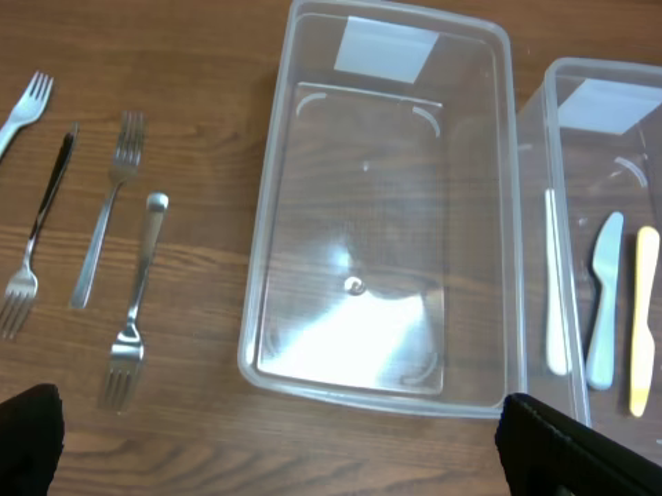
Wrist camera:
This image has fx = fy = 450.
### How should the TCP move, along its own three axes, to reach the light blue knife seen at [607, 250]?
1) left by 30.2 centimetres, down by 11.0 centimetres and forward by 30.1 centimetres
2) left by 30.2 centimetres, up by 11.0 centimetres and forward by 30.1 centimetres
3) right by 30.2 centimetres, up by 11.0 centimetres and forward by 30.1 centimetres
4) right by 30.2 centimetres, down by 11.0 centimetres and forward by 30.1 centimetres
4

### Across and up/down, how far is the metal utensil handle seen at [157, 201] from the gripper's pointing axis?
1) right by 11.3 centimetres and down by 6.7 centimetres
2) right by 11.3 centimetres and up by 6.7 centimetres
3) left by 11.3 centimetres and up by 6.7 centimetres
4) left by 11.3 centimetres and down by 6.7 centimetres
4

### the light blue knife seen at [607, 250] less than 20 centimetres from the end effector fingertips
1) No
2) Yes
1

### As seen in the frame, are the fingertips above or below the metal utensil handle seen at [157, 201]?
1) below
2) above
1

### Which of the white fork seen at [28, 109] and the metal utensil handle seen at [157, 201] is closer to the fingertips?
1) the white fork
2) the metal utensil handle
2

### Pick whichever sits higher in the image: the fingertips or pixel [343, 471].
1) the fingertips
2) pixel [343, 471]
1

